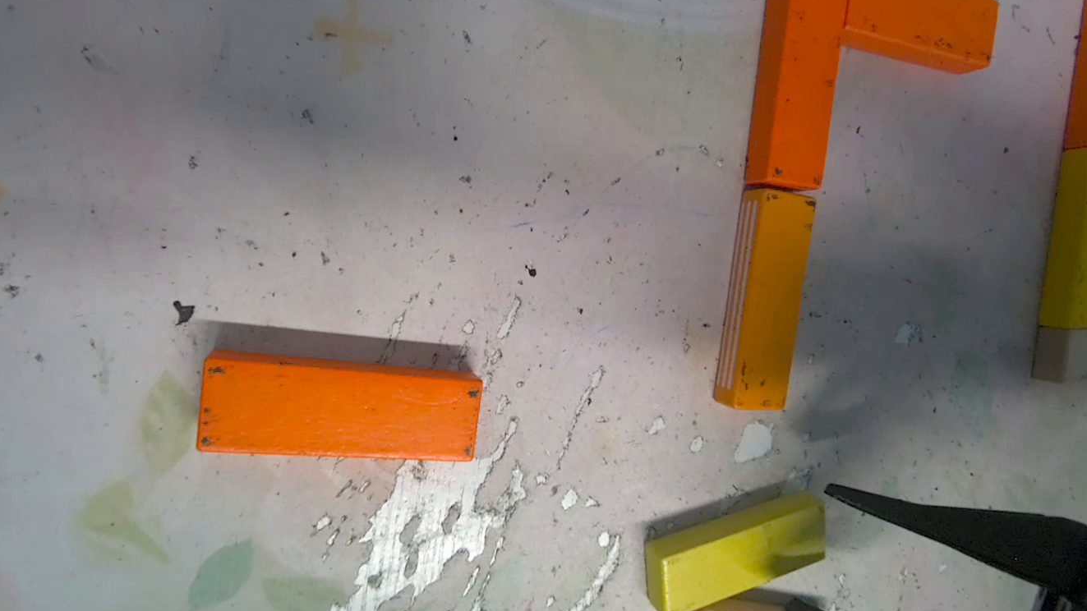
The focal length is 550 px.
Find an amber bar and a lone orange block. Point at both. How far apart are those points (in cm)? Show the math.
Amber bar: pixel (768, 297), depth ~ 23.2 cm
Lone orange block: pixel (339, 404), depth ~ 18.3 cm
Gap across the image ~ 16.8 cm
Depth gap = 23.2 - 18.3 = 4.9 cm
Total distance = sqrt(gap across the image**2 + depth gap**2) = sqrt(16.8**2 + 4.9**2) = 17.5 cm
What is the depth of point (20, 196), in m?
0.16
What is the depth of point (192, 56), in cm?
16.9
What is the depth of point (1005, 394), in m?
0.31
